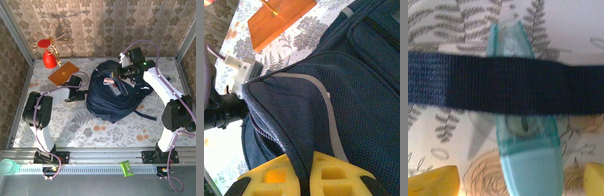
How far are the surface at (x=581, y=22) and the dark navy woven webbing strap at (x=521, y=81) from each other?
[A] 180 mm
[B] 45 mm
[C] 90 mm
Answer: B
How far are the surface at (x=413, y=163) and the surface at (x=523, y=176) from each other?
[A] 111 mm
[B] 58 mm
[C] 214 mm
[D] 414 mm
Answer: B
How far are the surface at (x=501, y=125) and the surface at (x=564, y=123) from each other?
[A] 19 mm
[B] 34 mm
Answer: B
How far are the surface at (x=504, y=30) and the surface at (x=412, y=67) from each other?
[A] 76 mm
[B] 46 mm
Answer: B
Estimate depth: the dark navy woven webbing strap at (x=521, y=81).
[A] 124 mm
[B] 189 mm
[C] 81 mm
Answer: C
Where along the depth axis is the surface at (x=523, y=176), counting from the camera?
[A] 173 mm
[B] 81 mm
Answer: B
